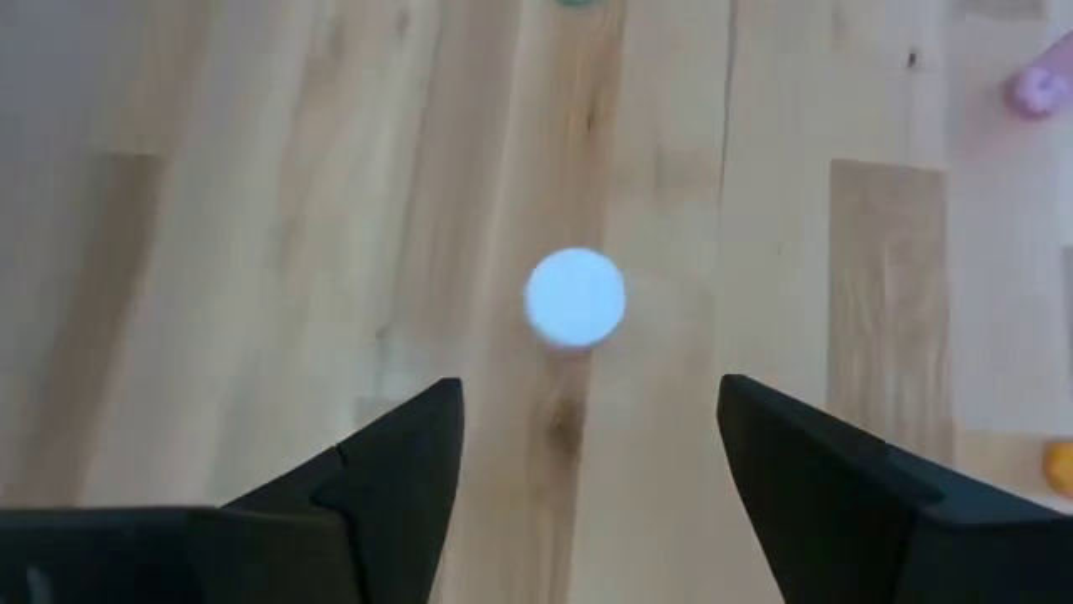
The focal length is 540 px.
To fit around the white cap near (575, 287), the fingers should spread 26 mm.
